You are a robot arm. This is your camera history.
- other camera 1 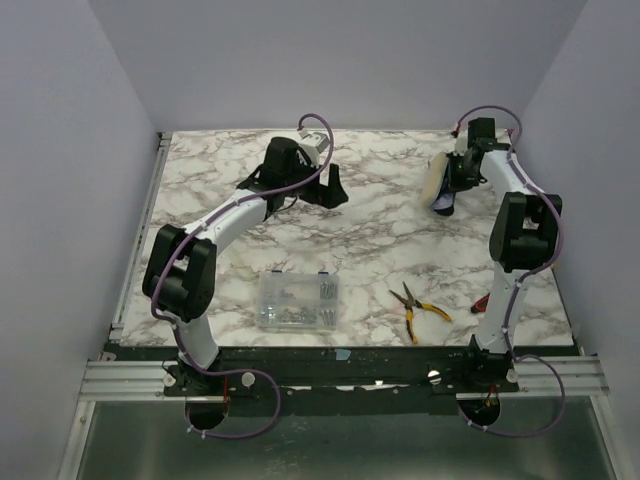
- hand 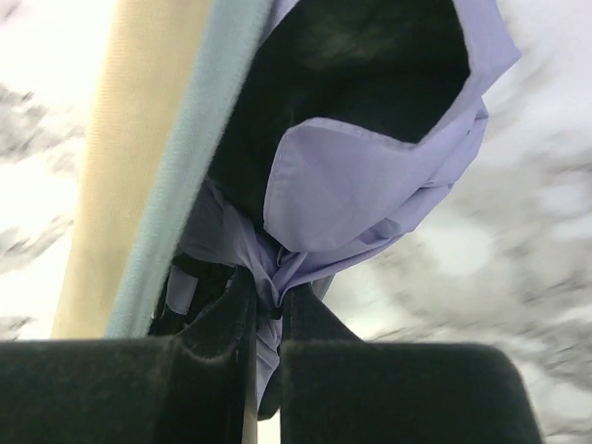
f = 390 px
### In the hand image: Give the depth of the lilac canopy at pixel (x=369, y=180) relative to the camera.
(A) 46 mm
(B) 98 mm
(B) 98 mm

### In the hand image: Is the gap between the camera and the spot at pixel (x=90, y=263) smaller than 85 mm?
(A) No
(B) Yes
(A) No

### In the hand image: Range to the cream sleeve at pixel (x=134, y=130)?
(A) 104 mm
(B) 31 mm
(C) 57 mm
(A) 104 mm

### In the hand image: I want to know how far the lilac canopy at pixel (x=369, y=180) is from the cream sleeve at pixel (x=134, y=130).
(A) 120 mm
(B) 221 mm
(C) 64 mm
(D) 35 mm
(C) 64 mm

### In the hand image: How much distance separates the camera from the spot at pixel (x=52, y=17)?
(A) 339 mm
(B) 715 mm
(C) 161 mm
(C) 161 mm

